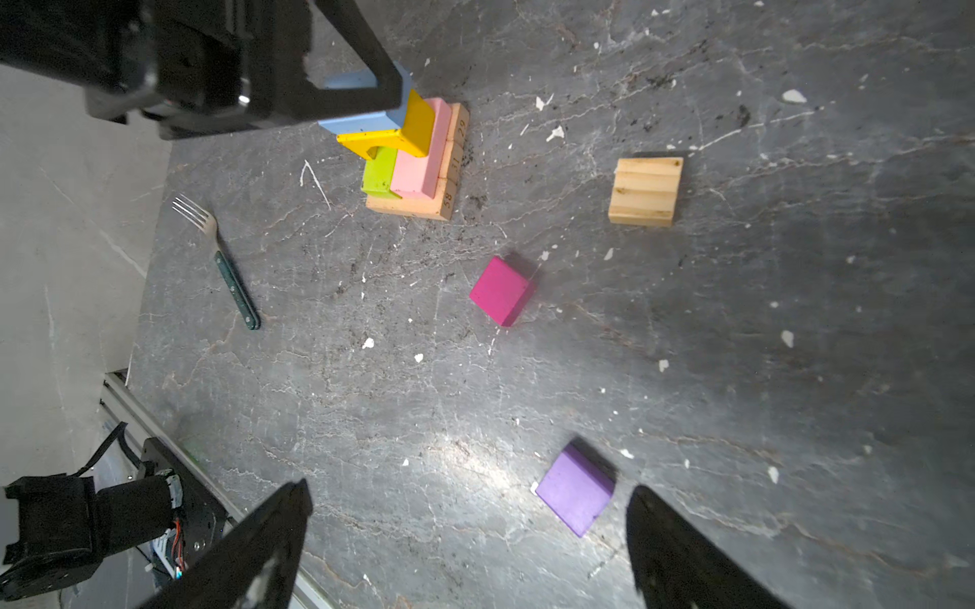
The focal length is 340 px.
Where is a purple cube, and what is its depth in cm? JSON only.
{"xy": [574, 489], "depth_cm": 17.6}
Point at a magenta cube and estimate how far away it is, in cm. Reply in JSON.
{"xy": [502, 290], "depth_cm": 20.6}
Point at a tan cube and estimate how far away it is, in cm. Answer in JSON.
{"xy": [648, 178], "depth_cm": 17.2}
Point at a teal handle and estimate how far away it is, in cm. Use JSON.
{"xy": [252, 320], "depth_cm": 35.0}
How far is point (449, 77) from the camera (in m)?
0.26
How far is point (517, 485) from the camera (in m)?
0.21
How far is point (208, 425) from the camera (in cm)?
38.8
